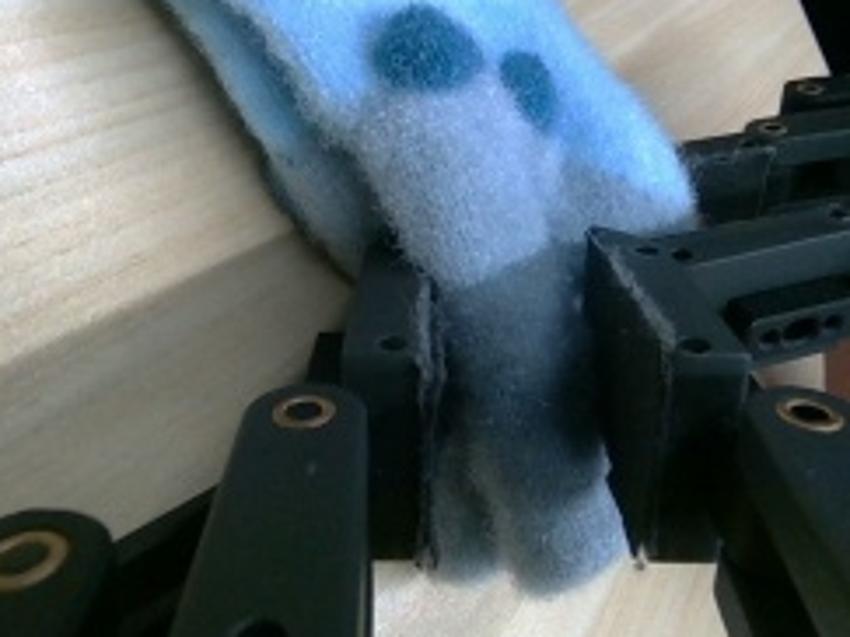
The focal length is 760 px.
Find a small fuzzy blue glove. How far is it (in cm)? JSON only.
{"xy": [452, 131], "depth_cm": 8.5}
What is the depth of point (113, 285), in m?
0.086
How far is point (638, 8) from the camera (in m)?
0.214
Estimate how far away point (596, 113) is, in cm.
10.3
